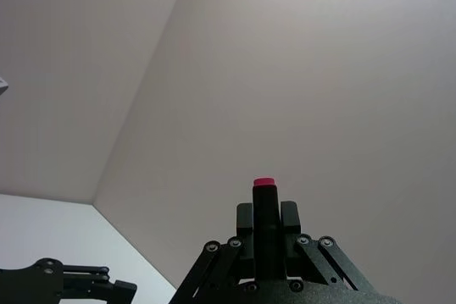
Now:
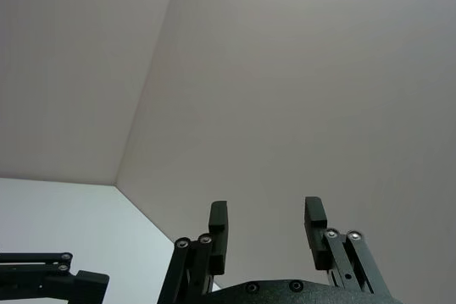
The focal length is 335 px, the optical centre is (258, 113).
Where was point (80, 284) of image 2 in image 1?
[117, 290]
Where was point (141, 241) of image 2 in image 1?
[122, 259]
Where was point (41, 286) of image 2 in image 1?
[89, 290]
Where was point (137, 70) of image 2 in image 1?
[125, 97]
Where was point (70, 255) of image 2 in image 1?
[107, 268]
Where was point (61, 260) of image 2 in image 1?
[101, 272]
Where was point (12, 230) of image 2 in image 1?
[4, 244]
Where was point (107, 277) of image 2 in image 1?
[135, 285]
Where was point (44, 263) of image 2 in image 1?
[90, 274]
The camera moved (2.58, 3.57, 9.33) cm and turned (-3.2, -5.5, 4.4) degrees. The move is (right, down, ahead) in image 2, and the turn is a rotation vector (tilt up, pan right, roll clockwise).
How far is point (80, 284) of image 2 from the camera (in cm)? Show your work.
In image 1: (117, 290)
Lens distortion: small
With the camera's turn undone = (117, 290) rotated by (3.2, 5.5, -4.4) degrees = (169, 270)
Disparity in x = 169 - 80 = 89 px
Pixels from centre = 169 - 258 = -89 px
Depth = (focal length * move right - pixels from centre * move ahead) / disparity = (335 * 2.58 - (-89) * 9.33) / 89 = (864.3 - (-830.37)) / 89 = 1694.67 / 89 = 19.0 cm
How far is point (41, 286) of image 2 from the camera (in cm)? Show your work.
In image 1: (89, 290)
Lens distortion: small
With the camera's turn undone = (89, 290) rotated by (3.2, 5.5, -4.4) degrees = (144, 271)
Disparity in x = 144 - 41 = 103 px
Pixels from centre = 144 - 258 = -114 px
Depth = (focal length * move right - pixels from centre * move ahead) / disparity = (335 * 2.58 - (-114) * 9.33) / 103 = (864.3 - (-1063.62)) / 103 = 1927.92 / 103 = 18.7 cm
